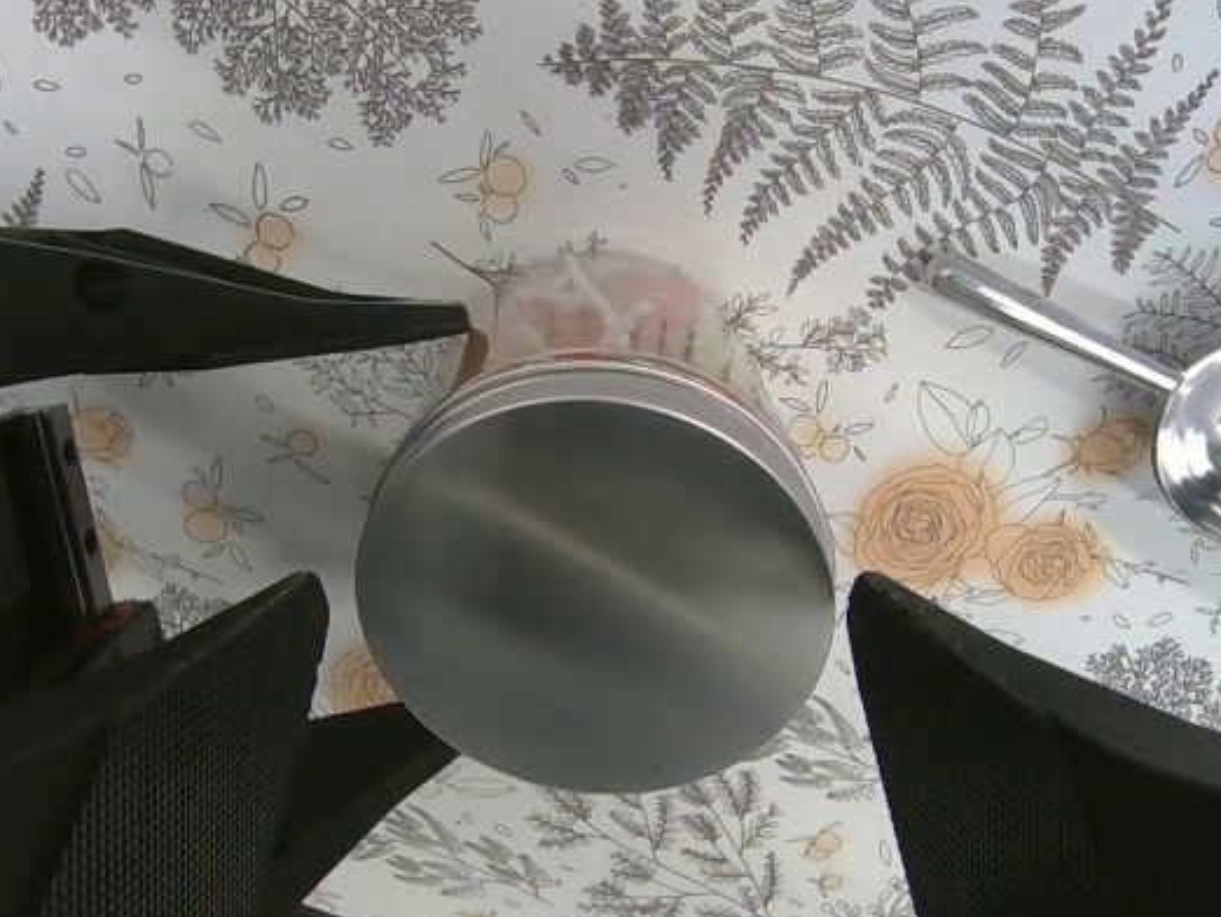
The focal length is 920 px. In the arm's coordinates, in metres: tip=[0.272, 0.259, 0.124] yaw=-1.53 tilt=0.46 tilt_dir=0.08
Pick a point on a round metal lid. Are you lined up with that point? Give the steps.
Round metal lid: at (599, 600)
Spot straight below the gripper: (585, 575)
Gap right in the picture ≈ 0.002 m
Gap up in the picture ≈ -0.005 m
Picture right, in the arm's axes = (cos(yaw), sin(yaw)) = (cos(-1.53), sin(-1.53)) = (0.041, -0.999)
Picture up, in the arm's axes = (-sin(yaw), cos(yaw)) = (0.999, 0.041)
Move = gap right · picture right + gap up · picture up = 0.002 · (0.041, -0.999) + (-0.005) · (0.999, 0.041) = (-0.005, -0.002) m
New position = tip + move = (0.272, 0.259) + (-0.005, -0.002) = (0.267, 0.257) m
Length of the move = √((-0.005)² + (-0.002)²) = 0.005 m
Lined up (within 0.02 m)? 0.005 < 0.02, so yes
